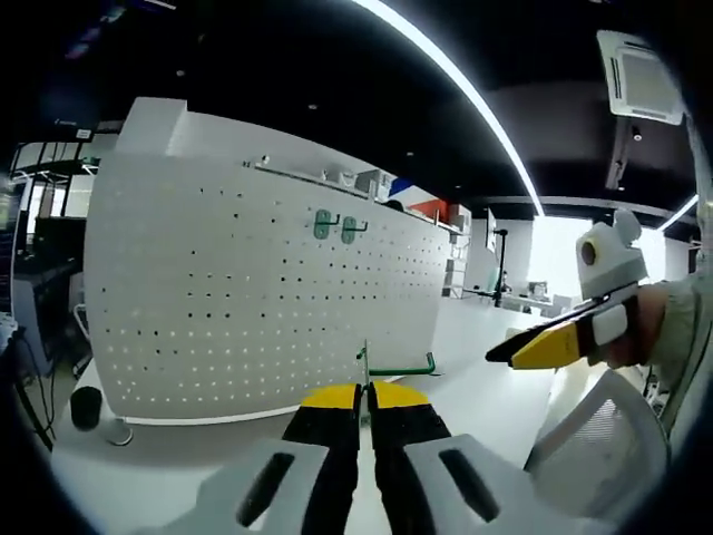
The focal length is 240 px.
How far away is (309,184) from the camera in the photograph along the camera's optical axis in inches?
12.60

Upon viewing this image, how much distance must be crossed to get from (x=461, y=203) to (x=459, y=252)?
1.20 metres

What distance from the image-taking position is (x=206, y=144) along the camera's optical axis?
2.00 meters

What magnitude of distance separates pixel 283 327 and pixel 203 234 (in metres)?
0.17

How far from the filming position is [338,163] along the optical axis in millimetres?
3152

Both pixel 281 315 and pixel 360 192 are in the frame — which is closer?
pixel 281 315

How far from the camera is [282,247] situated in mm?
309

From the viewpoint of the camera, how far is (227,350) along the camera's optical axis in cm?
27.3

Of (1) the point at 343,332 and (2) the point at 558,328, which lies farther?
(1) the point at 343,332

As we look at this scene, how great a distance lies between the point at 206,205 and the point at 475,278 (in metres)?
5.45

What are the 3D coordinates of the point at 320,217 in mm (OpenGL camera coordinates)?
(-60, 81, -339)

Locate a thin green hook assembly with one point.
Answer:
(398, 371)

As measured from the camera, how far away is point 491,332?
99.8 centimetres

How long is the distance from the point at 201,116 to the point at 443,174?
153.21 inches

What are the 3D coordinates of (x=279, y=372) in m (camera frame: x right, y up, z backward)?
(-0.126, -0.155, -0.326)

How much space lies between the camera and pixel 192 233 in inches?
9.00

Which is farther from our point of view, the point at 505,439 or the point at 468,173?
the point at 468,173

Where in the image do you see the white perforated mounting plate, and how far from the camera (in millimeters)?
(245,301), 285 millimeters

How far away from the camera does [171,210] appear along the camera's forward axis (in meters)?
0.21
